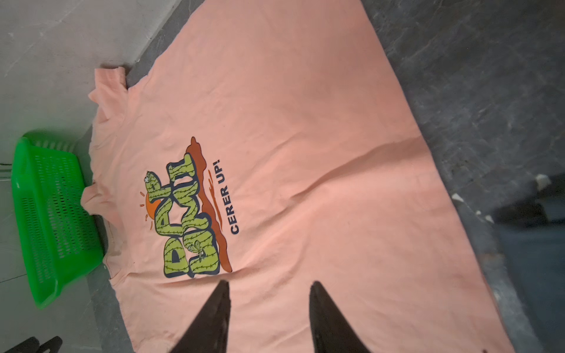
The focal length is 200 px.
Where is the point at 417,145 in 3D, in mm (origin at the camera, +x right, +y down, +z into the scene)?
(131, -26, 175)

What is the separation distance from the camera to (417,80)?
0.17 metres

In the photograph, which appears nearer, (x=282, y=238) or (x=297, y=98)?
(x=297, y=98)

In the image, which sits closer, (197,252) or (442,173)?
(442,173)

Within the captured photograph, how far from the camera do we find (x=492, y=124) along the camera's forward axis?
152mm

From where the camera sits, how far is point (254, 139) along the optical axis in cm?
25.9

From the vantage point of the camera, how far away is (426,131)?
6.75 inches

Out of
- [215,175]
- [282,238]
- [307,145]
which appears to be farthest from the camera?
[215,175]

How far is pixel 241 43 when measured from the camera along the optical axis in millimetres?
261

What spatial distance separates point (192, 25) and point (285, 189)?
277 millimetres

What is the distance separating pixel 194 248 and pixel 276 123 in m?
0.24

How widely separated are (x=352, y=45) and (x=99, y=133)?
0.57 meters

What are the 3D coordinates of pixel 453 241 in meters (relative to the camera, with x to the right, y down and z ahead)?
(0.155, 0.051, 0.167)

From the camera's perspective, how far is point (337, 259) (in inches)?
8.49

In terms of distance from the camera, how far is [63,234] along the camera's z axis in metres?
0.45

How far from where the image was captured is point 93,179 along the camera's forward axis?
1.663 ft

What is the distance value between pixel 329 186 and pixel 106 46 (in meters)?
0.47

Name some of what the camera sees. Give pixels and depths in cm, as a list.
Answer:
- large peach-pink t-shirt [305, 153]: 22.6 cm
- green perforated basket [48, 214]: 44.5 cm
